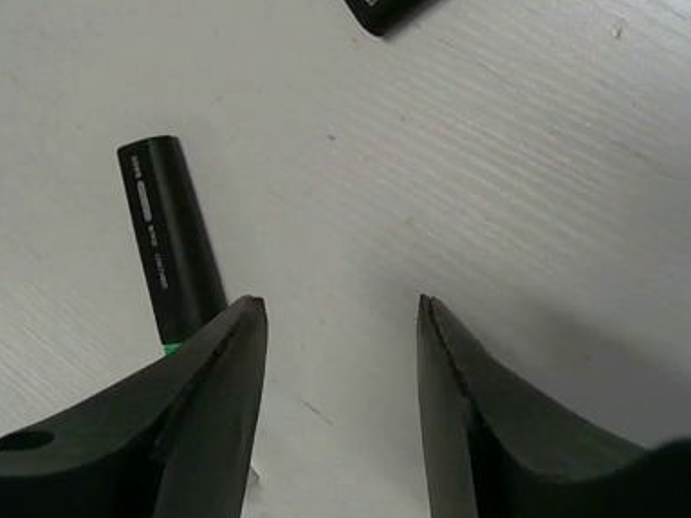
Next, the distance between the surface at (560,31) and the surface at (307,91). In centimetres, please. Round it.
8 centimeters
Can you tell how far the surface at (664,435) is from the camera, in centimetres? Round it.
20 centimeters
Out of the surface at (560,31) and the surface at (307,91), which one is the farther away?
the surface at (307,91)
